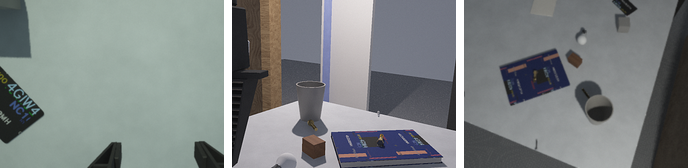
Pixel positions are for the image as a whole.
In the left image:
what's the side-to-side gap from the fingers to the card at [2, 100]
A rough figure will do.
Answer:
left 14cm
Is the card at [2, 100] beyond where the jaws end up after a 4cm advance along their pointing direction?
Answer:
yes
